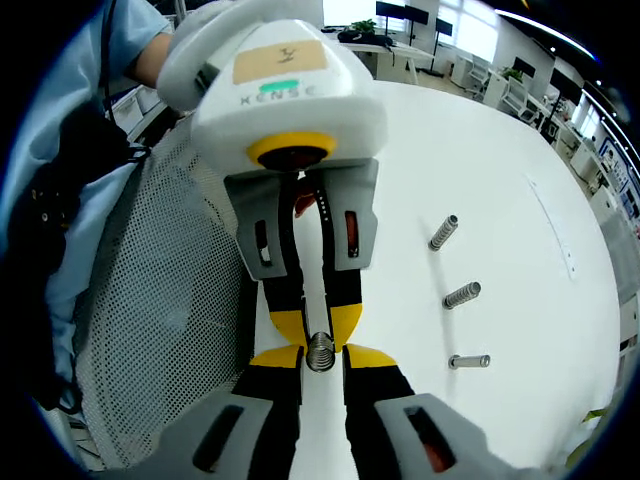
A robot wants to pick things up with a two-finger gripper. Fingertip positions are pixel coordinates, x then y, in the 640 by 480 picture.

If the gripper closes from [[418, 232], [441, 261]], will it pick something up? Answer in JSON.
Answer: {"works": false, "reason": "misses"}

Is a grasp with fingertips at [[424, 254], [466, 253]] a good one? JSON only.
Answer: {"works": false, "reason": "misses"}

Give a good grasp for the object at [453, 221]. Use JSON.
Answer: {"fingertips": [[430, 223], [454, 244]]}

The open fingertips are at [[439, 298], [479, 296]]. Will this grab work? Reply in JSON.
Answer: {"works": true}

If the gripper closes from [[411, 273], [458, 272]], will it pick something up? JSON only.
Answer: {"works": false, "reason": "misses"}

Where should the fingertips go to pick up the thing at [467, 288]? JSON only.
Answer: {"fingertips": [[451, 283], [469, 310]]}

